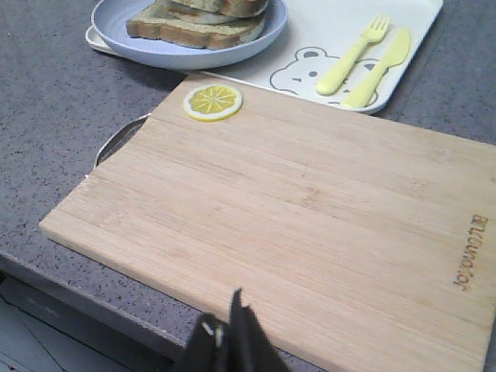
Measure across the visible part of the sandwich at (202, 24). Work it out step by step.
True size ≈ 15.7 cm
Opposite edges: (126, 24), (263, 24)
Apparent size = 263 - 126 = 137 px
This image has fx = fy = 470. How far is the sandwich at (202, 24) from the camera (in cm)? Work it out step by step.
Depth = focal length · true size / apparent size = 470 · 15.7 / 137 = 53.9 cm
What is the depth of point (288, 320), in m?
0.31
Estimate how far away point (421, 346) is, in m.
0.29
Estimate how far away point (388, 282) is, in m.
0.32
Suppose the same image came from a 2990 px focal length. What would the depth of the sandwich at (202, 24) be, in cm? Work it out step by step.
Depth = focal length · true size / apparent size = 2990 · 15.7 / 137 = 342.6 cm
